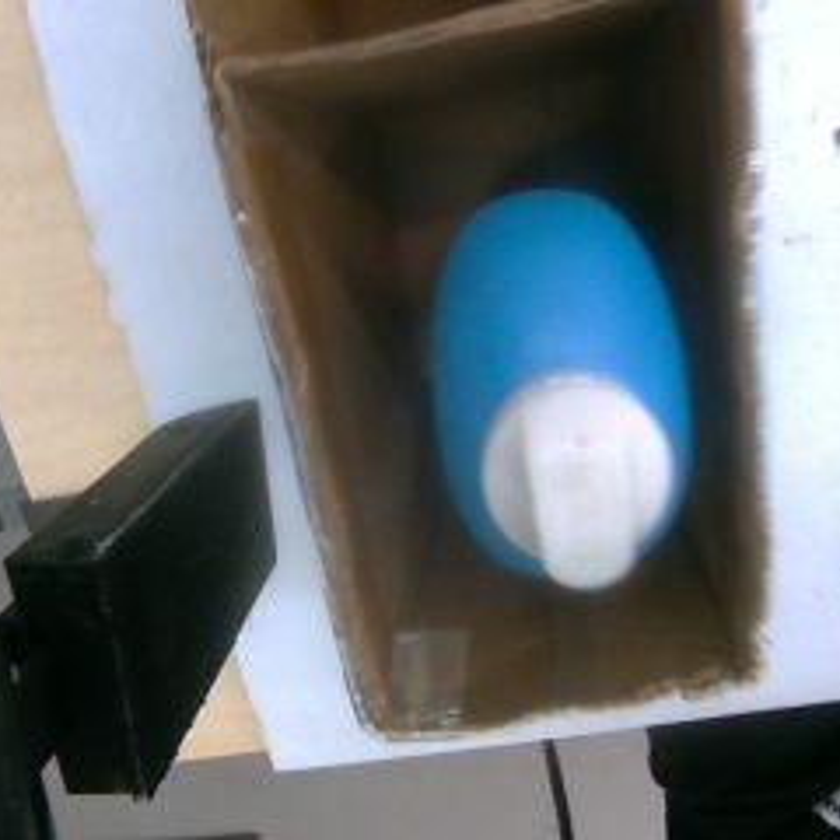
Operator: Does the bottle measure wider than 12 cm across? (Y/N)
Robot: N
